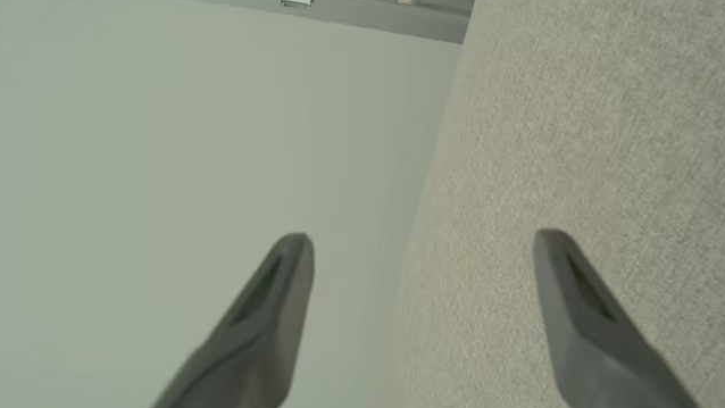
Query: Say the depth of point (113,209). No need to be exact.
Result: 82cm
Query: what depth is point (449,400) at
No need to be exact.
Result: 34cm
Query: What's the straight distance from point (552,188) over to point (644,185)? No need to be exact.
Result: 6cm
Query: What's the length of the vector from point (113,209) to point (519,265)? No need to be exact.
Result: 71cm
